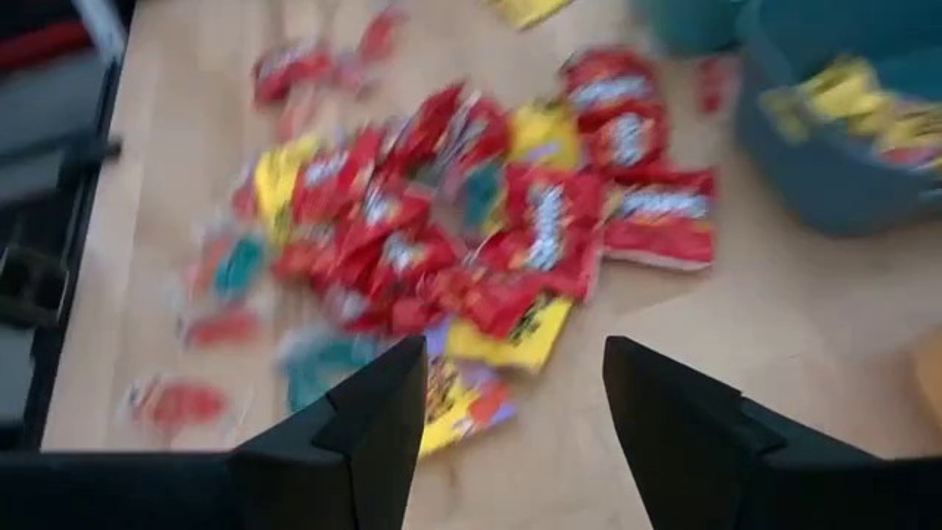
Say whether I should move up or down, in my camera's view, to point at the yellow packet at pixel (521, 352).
down
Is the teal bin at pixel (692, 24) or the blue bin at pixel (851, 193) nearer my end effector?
the blue bin
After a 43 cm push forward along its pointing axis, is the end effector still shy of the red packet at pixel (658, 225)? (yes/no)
no
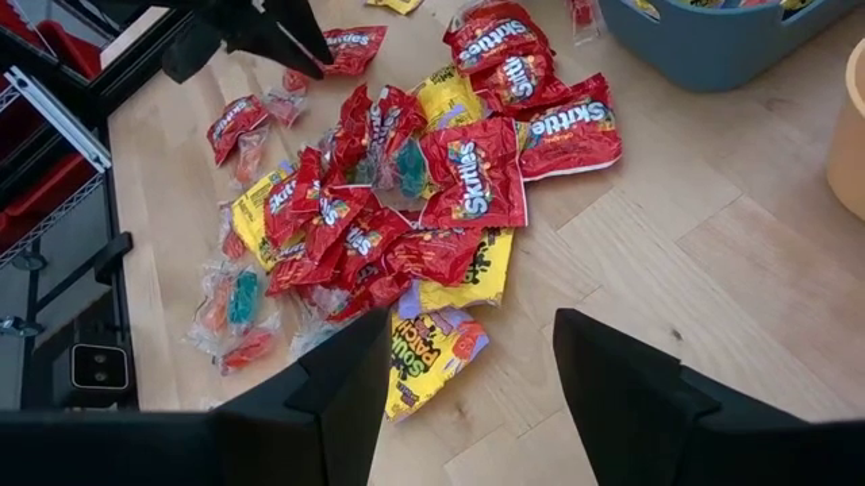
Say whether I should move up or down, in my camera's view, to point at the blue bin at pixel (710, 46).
up
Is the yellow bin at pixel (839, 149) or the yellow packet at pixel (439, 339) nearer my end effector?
the yellow packet
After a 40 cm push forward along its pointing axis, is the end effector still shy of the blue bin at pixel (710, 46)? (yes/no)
no
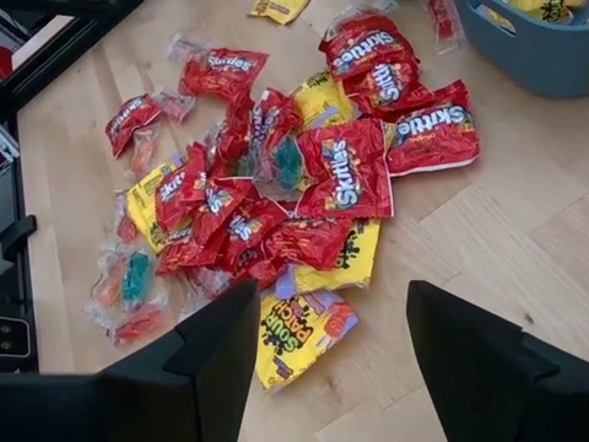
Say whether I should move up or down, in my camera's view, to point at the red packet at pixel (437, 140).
up
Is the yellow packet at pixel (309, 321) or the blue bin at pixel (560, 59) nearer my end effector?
the yellow packet
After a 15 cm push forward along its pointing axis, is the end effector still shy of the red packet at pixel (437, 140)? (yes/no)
yes
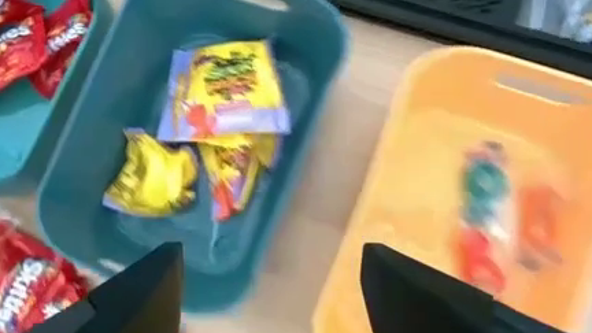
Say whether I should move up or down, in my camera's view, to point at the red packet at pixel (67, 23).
up
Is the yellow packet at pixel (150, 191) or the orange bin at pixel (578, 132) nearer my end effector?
the yellow packet
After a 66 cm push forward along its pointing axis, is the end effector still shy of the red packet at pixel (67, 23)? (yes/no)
no
